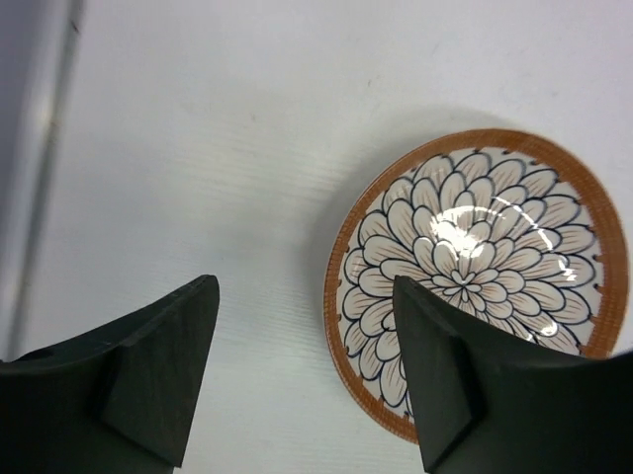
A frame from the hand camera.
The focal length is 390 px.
How far laterally do the gripper fingers have to travel to be aligned with the patterned plate near [491, 216]?
(a) right 11.8 cm
(b) left 11.8 cm
(a) right 11.8 cm

Guess how far the patterned plate near [491, 216] is from the lens.
(a) 25.2 cm
(b) 39.8 cm
(c) 63.0 cm
(a) 25.2 cm

